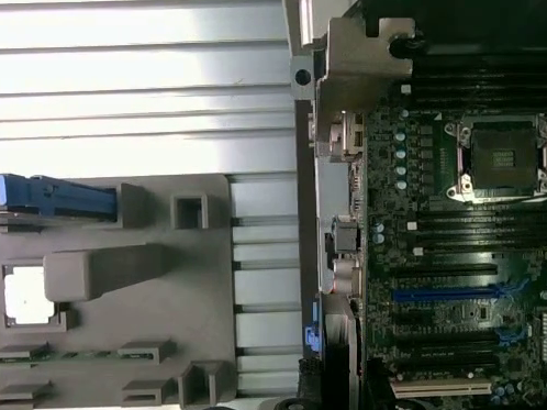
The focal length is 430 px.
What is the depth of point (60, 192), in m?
0.278
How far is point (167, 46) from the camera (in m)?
0.391
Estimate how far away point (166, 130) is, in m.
0.393
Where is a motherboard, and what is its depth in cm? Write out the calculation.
Position in the image: (511, 180)
Edge pixels: (504, 63), (515, 403)
Size in the image = √((515 − 504)² + (403 − 63)²) = 340 px
True size ≈ 29.9 cm
Distance = focal length × true size / size in the image = 430 × 29.9 / 340 = 37.8 cm
